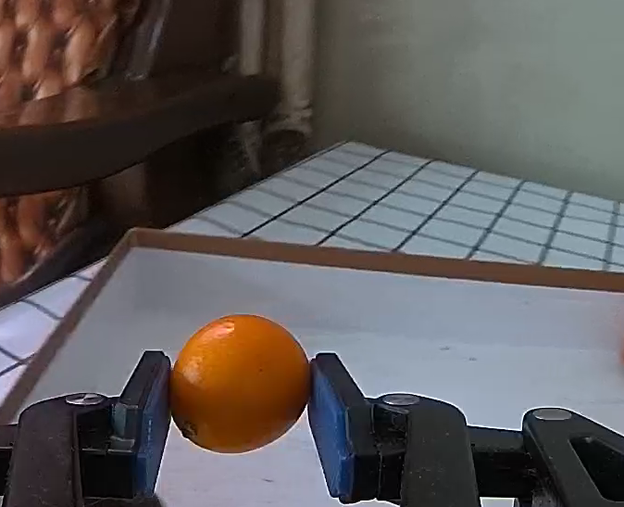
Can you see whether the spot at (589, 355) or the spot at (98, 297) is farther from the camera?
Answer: spot at (589, 355)
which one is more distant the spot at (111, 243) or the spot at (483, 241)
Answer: spot at (111, 243)
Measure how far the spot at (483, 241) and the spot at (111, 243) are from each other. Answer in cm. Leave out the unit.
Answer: 33
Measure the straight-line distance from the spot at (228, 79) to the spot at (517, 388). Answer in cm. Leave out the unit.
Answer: 41
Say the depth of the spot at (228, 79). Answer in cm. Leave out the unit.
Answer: 61
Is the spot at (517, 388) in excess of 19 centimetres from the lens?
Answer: Yes.
